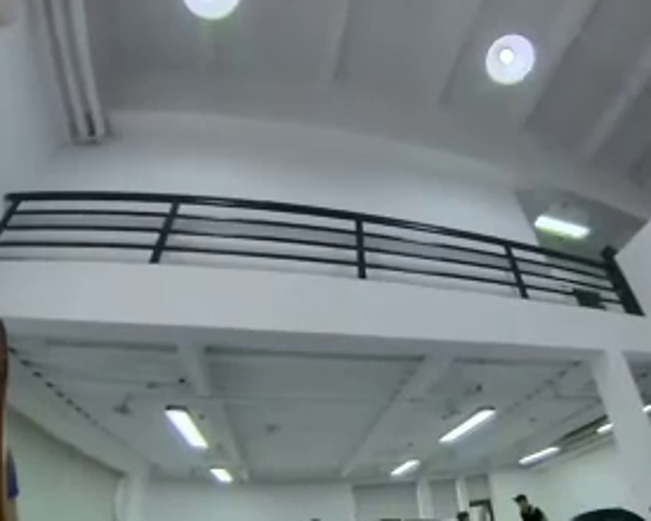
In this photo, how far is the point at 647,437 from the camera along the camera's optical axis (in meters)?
1.766

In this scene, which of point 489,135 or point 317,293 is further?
point 489,135

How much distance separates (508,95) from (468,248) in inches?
105.45

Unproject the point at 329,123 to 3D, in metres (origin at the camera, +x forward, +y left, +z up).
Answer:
(3.855, -0.012, 1.464)

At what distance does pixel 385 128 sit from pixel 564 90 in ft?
8.631

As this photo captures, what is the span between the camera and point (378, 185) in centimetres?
364.0

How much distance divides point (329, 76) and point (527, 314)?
11.493 feet

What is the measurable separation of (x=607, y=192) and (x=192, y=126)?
5405 millimetres

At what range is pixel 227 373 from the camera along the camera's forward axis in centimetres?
283.4

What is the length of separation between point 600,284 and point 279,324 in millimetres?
3586

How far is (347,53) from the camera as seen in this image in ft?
13.524

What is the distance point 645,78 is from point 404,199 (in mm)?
3884

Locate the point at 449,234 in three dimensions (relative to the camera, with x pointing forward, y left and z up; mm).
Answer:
(3109, -1096, 262)

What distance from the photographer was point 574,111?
4.293 metres

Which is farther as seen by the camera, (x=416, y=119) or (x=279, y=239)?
(x=416, y=119)

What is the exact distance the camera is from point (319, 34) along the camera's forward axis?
12.907 ft

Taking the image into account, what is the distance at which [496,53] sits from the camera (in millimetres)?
3136

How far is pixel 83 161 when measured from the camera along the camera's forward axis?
332.0cm

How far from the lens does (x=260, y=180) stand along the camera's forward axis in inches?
133.84

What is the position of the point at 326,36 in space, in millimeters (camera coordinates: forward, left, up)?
(3952, 58, 2564)

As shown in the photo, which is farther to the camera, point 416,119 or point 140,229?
point 416,119
